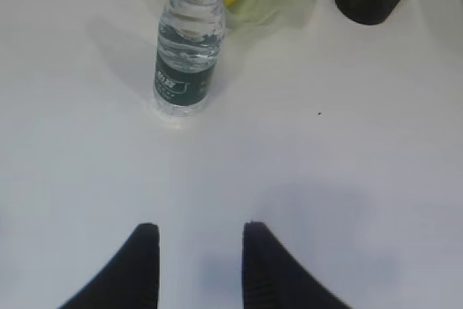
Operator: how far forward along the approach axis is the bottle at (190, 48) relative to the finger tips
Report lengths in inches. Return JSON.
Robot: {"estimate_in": 10.1}
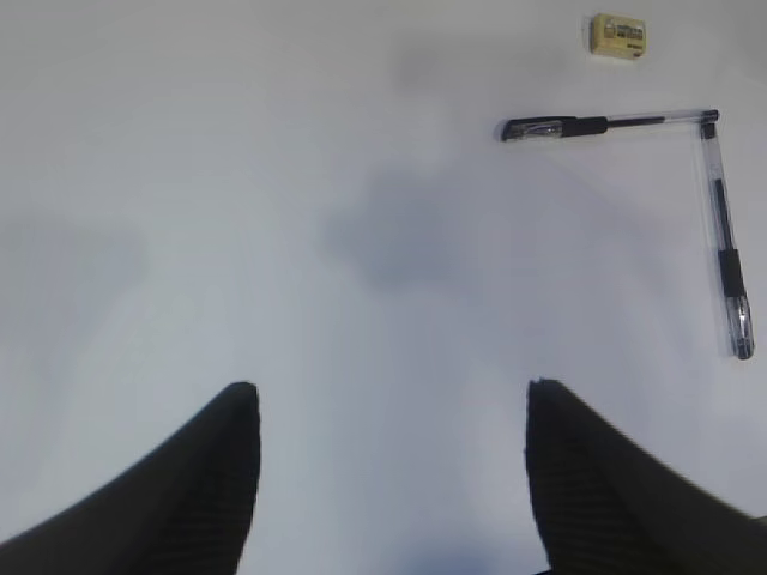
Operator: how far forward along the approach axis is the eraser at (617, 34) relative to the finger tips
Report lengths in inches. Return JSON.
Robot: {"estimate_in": 11.7}
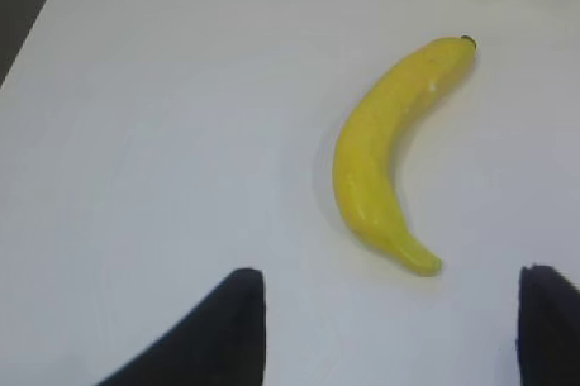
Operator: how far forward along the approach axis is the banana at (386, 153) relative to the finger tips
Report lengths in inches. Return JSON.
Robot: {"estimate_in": 10.6}
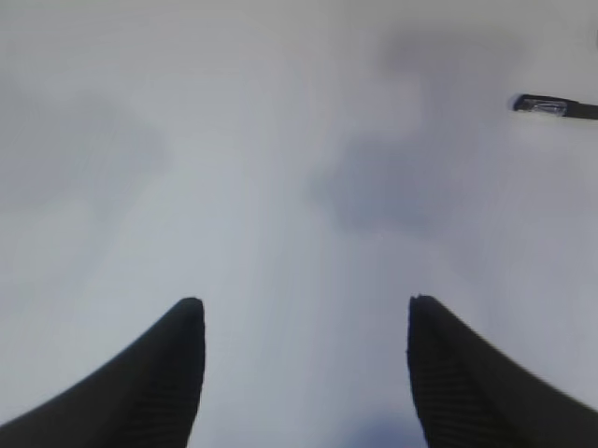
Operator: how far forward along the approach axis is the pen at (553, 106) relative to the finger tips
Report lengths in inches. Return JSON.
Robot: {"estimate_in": 9.4}
